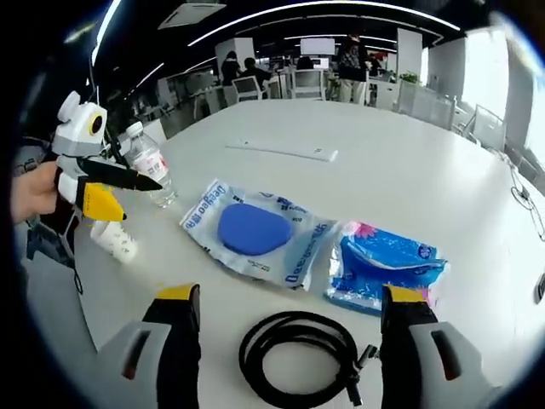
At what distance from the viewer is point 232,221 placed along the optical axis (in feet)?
0.791

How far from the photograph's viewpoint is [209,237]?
0.231 metres

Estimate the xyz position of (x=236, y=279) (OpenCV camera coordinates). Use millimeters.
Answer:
(-58, 82, 193)

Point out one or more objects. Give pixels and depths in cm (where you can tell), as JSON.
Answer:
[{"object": "black cable", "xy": [298, 354]}, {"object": "blue bag", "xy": [383, 265], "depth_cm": 15.2}, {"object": "white table", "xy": [409, 162], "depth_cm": 33.4}, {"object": "bottle", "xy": [148, 167], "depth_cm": 23.4}, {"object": "packet", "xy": [255, 231], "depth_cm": 22.6}]

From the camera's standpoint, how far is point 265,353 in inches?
4.92

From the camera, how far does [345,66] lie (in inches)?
69.26

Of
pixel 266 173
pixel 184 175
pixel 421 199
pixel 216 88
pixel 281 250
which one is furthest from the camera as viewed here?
pixel 216 88

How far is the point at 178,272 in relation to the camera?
20.0cm

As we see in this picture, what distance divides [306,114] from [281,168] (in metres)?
0.384

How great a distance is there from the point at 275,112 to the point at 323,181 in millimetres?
520

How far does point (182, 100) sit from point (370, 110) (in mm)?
5127

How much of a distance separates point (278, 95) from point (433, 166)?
11.550 feet

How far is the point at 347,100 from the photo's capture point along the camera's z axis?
2134 millimetres

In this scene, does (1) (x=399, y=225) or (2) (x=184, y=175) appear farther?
(2) (x=184, y=175)

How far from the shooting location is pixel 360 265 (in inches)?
6.42

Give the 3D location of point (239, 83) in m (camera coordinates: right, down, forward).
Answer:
(-0.757, -2.047, 2.327)

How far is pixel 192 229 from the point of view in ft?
0.793

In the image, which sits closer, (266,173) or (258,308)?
(258,308)
